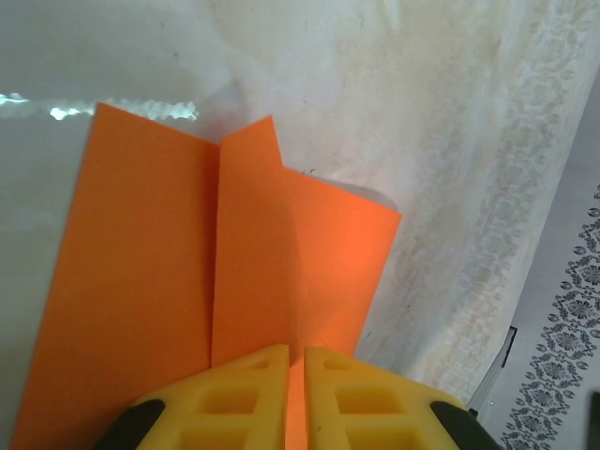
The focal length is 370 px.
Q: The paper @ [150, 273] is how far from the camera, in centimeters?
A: ~6.0 centimeters.
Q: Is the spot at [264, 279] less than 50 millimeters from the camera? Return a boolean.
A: False
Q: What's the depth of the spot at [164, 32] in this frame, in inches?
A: ~2.0 inches.
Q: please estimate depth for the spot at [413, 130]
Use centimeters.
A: ~11.4 centimeters.
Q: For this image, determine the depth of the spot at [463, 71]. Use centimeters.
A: ~12.9 centimeters.
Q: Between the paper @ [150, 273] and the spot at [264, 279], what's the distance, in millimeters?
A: ~26 millimeters.
